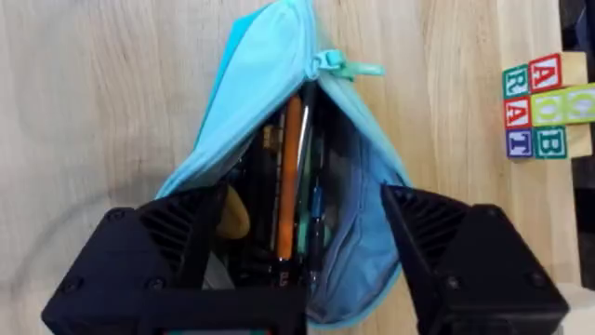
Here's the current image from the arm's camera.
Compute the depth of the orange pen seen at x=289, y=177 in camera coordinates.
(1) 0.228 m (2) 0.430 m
1
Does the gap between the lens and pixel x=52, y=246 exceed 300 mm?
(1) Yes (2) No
2
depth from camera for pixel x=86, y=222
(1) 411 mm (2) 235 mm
2
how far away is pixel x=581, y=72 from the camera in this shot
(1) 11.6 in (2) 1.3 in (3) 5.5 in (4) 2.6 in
1
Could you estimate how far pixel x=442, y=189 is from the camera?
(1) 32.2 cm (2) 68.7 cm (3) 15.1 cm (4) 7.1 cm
1
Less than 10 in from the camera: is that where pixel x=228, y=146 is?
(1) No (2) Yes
2
